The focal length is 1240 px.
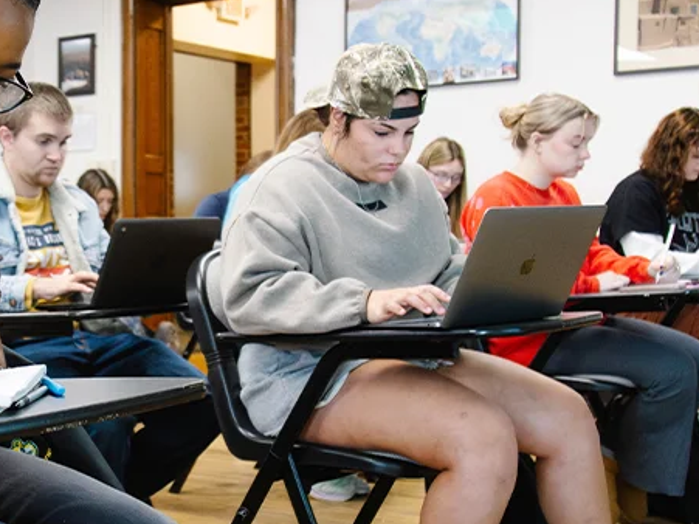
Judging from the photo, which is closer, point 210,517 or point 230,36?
point 210,517

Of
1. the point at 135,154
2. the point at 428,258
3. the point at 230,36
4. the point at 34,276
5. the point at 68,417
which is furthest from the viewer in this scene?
the point at 230,36

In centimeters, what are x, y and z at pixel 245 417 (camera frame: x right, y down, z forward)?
(-18, 27, 218)

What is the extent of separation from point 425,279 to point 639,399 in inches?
35.9

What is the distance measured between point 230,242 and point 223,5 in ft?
24.5

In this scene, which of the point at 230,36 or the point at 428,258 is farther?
the point at 230,36

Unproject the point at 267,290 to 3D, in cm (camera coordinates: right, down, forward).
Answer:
(-14, 5, 206)

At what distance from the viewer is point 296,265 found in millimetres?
2158

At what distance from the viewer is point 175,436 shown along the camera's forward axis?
2.87 meters

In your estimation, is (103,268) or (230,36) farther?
(230,36)

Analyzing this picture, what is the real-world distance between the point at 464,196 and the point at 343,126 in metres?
3.54

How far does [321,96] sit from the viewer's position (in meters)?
2.38

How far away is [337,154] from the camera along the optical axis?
236cm

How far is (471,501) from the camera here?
204 cm

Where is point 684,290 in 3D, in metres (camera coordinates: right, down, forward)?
(0.82, 0.08, 3.33)

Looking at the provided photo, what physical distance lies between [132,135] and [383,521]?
4.43 m

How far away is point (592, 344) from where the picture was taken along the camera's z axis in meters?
3.17

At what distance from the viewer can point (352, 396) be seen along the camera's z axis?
2.10 metres

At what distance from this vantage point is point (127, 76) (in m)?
7.38

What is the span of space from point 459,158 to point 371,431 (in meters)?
3.21

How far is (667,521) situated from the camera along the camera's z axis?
142 inches

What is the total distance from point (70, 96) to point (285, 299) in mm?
5859

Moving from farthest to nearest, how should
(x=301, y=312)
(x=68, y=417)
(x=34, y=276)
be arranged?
(x=34, y=276), (x=301, y=312), (x=68, y=417)
